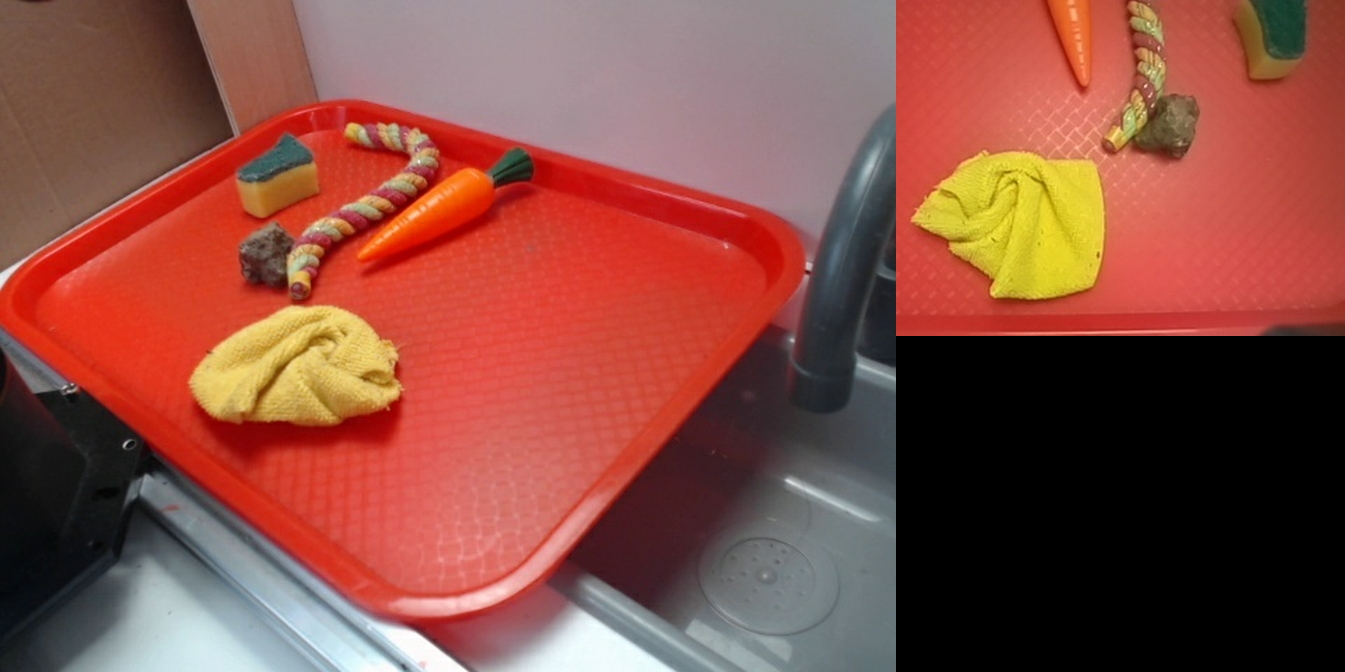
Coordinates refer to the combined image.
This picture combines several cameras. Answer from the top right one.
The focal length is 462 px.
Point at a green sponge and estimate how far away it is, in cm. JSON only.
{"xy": [1277, 24], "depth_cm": 26.3}
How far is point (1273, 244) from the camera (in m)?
0.286
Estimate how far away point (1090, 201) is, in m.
0.273
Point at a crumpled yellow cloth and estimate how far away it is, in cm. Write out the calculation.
Position in the image: (1022, 225)
Opposite edges: (918, 225), (1105, 225)
Size in the image = 1105 - 918 = 187 px
True size ≈ 11.0 cm
Depth = focal length · true size / size in the image = 462 · 11.0 / 187 = 27.2 cm
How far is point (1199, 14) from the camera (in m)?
0.293
